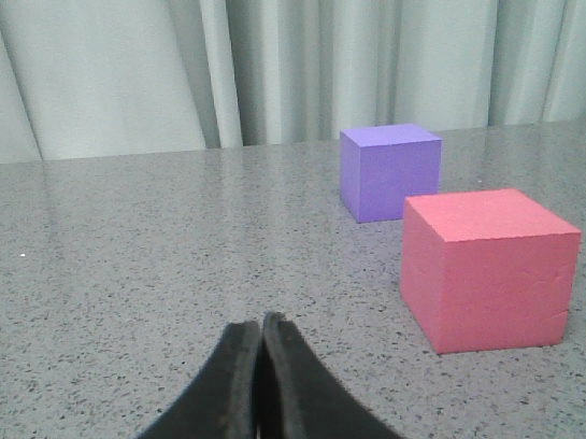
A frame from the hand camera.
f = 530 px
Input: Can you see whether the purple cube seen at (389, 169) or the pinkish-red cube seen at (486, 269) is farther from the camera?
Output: the purple cube
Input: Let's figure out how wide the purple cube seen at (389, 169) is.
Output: 7.9 centimeters
